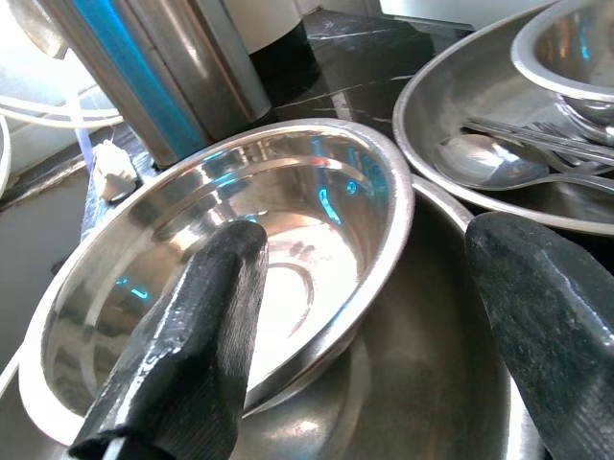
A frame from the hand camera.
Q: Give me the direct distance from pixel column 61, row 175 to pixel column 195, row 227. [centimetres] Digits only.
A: 35.9
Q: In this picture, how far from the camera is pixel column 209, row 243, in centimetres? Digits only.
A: 8.0
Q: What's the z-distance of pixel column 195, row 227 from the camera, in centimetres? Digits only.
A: 18.8
